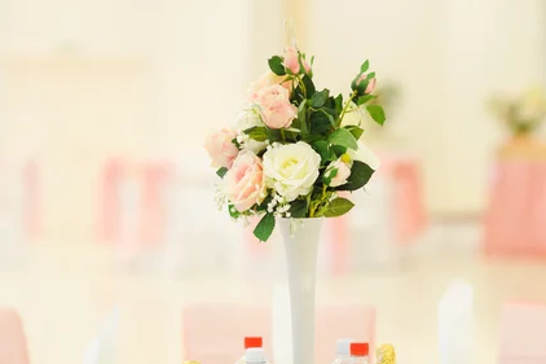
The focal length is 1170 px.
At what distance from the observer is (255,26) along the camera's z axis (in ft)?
34.5

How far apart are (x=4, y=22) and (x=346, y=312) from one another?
10.7 meters

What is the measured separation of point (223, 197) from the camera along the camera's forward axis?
1.90 metres

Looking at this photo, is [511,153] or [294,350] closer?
[294,350]

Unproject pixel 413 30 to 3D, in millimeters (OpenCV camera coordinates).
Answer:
(1499, -1616, 12447)

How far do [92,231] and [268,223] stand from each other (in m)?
11.4

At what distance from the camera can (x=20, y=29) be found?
12.8 metres

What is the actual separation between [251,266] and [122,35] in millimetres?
4549

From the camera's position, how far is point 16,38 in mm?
12832

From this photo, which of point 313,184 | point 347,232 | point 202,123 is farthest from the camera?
point 202,123

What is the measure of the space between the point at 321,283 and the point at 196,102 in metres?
3.67

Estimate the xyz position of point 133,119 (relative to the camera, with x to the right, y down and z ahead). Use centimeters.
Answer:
(-157, -70, 1316)

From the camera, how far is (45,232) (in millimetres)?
13010

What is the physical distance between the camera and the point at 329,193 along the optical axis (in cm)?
190

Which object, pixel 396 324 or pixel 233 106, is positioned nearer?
pixel 396 324

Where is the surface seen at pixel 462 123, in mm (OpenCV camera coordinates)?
(2028, -623, 12463)

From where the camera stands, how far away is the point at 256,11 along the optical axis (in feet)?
34.5

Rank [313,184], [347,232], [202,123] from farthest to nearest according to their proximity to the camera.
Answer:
[202,123] → [347,232] → [313,184]

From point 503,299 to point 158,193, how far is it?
117 inches

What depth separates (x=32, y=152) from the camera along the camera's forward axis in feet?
43.1

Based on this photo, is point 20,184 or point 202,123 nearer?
point 20,184

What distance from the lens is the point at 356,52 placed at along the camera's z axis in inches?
491

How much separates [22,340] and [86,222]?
419 inches
